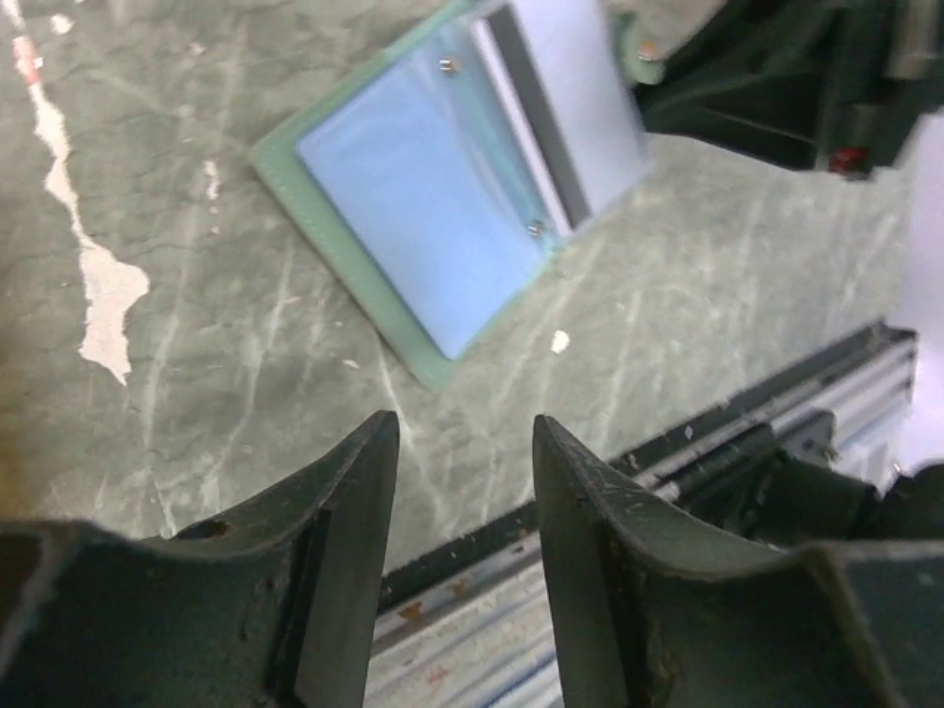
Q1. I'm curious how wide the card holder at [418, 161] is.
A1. 9.9 centimeters.

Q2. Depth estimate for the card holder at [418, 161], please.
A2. 20.5 centimeters.

